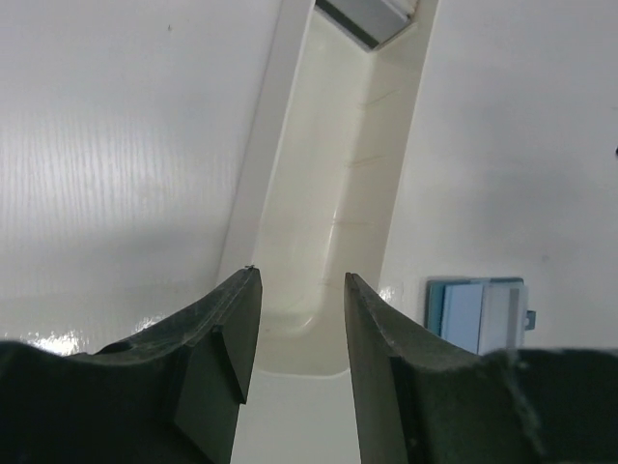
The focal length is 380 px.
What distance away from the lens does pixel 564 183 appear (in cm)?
49.5

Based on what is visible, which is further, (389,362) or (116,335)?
(116,335)

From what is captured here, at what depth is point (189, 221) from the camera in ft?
0.946

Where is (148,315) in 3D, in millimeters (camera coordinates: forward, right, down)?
(279, -122, 59)

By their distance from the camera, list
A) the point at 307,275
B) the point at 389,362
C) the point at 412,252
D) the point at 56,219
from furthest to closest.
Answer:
the point at 412,252 → the point at 307,275 → the point at 56,219 → the point at 389,362

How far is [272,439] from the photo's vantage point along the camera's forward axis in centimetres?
33.0

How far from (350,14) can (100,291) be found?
11.73 inches

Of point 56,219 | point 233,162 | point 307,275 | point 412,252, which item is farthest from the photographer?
point 412,252

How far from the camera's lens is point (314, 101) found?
328 mm

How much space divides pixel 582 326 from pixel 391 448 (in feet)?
1.979

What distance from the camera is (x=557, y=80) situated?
0.477 m

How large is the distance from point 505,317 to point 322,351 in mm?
255

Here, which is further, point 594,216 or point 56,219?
point 594,216

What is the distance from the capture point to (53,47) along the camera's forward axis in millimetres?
244

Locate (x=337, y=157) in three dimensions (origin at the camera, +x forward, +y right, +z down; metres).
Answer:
(0.342, 0.022, -0.071)

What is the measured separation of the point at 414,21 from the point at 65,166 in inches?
11.19

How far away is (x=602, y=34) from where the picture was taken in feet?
1.688

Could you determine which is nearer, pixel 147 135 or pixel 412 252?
pixel 147 135

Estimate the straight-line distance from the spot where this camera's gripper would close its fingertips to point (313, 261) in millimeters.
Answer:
187

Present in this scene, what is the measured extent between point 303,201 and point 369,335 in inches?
9.82

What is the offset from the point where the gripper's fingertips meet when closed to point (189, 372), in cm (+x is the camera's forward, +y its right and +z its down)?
(-8.3, -1.7, 0.8)

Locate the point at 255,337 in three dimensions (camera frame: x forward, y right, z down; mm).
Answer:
(135, -21, 36)

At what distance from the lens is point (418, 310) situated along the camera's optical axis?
39.5cm

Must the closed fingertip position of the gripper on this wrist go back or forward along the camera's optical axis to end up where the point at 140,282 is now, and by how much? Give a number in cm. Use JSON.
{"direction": "forward", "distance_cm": 12.6}

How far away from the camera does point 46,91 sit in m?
0.244

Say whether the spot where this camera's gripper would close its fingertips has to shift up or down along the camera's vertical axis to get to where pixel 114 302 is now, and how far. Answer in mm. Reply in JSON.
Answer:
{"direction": "down", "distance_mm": 31}

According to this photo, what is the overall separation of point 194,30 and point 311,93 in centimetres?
10.3
